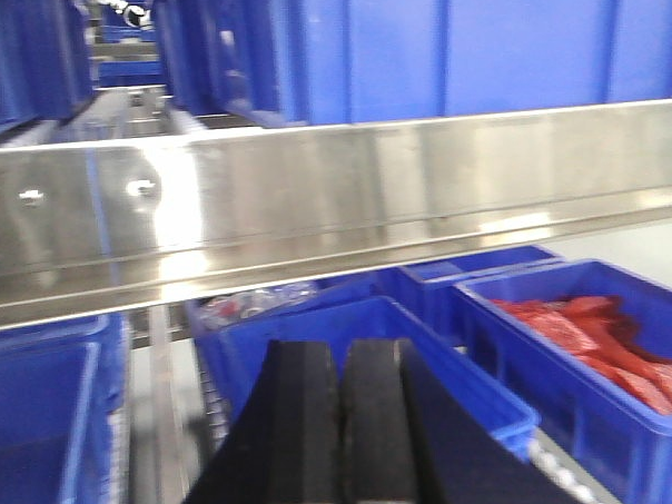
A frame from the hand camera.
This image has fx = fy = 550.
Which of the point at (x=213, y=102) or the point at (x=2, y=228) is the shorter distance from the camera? the point at (x=2, y=228)
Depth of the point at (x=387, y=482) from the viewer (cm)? approximately 8 cm
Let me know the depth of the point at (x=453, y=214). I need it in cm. approximately 40 cm
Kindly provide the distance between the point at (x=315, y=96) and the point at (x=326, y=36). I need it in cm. approximately 4 cm
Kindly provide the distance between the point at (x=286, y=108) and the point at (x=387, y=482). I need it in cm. approximately 32 cm
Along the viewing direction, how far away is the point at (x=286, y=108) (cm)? approximately 36 cm
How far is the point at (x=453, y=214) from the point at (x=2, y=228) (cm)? approximately 28 cm
